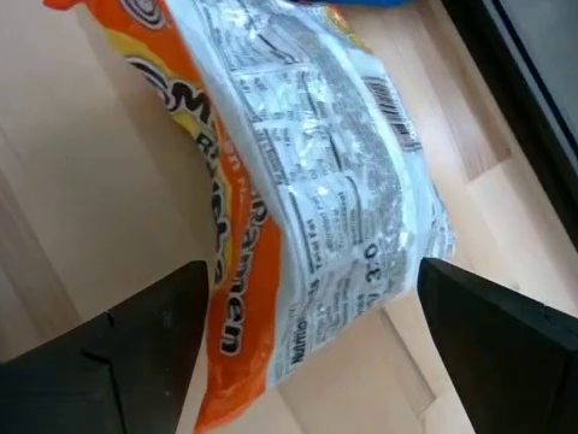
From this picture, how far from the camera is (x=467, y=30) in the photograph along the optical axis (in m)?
0.216

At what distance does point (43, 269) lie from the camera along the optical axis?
124 millimetres

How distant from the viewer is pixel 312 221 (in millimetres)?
92

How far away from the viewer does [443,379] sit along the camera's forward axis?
175mm

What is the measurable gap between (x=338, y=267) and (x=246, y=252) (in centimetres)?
2.4

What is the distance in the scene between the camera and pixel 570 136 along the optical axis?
21.3 cm

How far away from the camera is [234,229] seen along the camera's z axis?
0.316 feet

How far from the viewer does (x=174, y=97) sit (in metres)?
0.121

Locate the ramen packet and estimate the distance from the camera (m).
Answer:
[311,192], 0.094 m

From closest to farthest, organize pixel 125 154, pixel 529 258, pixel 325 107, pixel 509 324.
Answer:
1. pixel 509 324
2. pixel 325 107
3. pixel 125 154
4. pixel 529 258

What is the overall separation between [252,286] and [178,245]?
57mm

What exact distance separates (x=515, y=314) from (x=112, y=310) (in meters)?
0.076

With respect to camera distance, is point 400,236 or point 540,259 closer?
point 400,236

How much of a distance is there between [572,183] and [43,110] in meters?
0.251

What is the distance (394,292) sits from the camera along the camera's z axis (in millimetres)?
123

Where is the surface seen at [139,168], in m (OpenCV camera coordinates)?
(-0.054, -0.018, 0.141)

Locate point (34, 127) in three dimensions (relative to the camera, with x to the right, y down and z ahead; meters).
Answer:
(-0.086, -0.030, 0.130)

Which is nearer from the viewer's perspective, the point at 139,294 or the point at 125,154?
the point at 139,294
